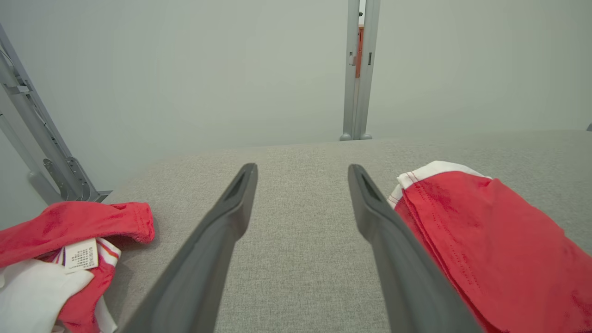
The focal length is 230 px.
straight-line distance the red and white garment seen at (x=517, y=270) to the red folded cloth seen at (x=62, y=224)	47.2 centimeters
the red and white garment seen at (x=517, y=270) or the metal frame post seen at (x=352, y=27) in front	The red and white garment
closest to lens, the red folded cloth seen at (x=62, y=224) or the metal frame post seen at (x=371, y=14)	The red folded cloth
